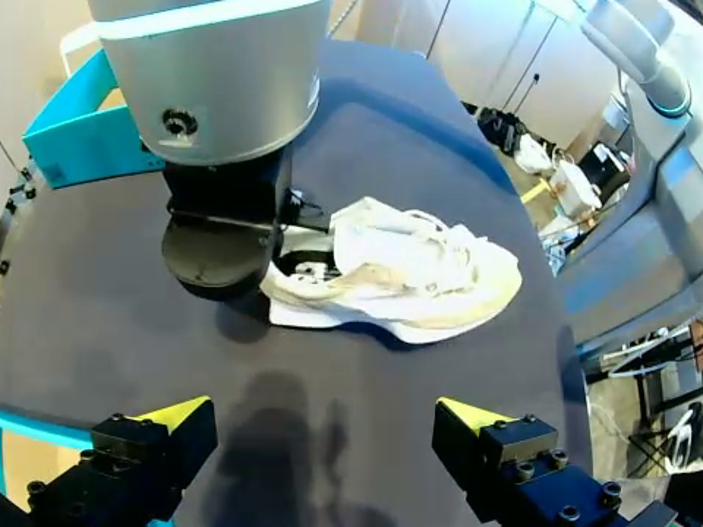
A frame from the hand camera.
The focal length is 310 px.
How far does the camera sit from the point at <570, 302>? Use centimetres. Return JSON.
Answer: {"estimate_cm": 72.1}
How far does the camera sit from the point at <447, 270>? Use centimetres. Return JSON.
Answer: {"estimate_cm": 33.9}
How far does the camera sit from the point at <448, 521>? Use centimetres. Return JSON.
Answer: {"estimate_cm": 26.8}
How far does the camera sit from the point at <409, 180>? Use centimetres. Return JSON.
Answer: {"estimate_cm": 52.5}
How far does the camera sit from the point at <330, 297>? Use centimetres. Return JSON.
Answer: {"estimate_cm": 30.3}
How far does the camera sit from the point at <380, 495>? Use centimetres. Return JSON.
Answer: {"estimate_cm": 27.5}
